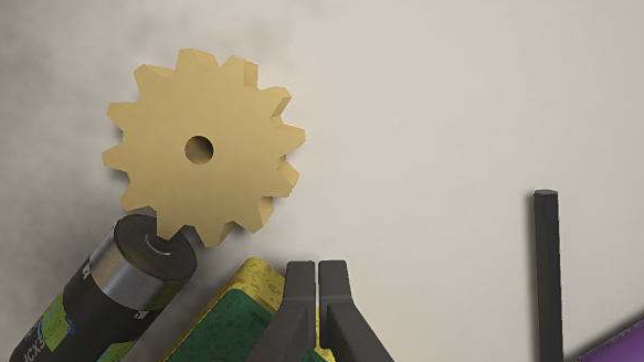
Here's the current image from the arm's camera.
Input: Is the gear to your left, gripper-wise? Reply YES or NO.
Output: YES
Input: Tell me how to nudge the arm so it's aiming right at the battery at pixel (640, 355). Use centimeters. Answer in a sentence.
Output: Move 9.0 cm right and 2.4 cm down.
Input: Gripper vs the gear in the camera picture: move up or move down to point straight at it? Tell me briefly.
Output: Up from the camera's view.
